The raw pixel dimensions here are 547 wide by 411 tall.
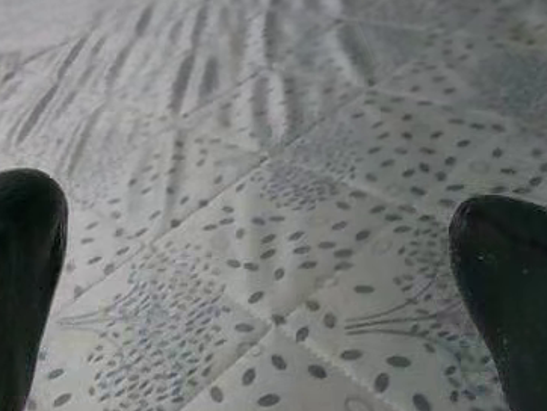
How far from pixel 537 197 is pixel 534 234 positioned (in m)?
0.256

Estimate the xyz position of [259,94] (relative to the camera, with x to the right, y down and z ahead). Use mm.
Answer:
(-12, -86, 472)

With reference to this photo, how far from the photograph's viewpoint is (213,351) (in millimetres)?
283

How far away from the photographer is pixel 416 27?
50.6cm

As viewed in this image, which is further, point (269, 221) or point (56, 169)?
point (56, 169)

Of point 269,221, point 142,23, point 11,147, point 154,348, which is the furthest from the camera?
point 142,23

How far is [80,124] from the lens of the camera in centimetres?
50.0

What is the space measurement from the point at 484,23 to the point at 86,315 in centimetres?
37.2

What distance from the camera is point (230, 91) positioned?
1.590 feet

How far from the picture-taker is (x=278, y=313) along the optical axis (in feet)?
0.958

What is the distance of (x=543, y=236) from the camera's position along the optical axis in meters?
0.084

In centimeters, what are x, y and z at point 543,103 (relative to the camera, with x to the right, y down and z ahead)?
(16.4, -6.3, 38.7)

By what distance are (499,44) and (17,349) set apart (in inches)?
17.59

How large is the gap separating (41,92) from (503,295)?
0.567 m

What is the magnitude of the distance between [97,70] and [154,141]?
187mm

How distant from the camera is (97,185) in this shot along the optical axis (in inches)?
16.44

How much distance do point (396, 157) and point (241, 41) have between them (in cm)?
25.1

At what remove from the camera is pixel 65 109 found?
1.752 ft

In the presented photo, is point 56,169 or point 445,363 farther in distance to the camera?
point 56,169

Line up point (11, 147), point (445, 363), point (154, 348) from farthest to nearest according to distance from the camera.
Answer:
1. point (11, 147)
2. point (154, 348)
3. point (445, 363)

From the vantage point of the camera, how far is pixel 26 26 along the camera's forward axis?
2.536 feet

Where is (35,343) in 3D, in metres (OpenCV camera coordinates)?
(-0.036, 0.021, 0.092)

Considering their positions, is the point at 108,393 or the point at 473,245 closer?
the point at 473,245
